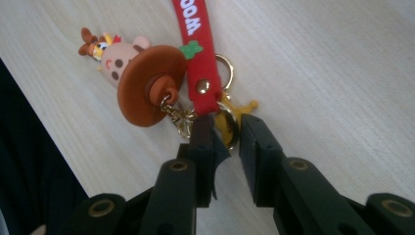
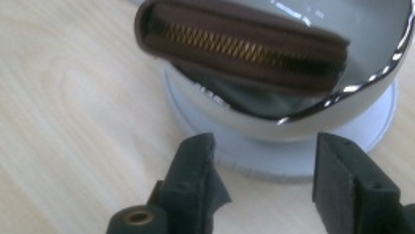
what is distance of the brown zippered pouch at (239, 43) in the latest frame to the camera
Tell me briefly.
Roughly 13.1 cm from the viewpoint.
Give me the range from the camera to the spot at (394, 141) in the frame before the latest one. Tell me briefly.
9.9 cm, roughly.
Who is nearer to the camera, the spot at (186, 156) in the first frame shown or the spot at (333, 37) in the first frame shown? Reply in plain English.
The spot at (186, 156) in the first frame shown, it seems.
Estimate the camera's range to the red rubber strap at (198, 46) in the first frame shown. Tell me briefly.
11.0 cm from the camera.
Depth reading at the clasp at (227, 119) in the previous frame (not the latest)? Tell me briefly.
Roughly 9.9 cm.
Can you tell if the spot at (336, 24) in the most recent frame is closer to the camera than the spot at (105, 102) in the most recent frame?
Yes
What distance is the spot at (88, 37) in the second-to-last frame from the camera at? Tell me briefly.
Around 12.2 cm.
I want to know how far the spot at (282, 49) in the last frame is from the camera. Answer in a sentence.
Its depth is about 12.8 cm.
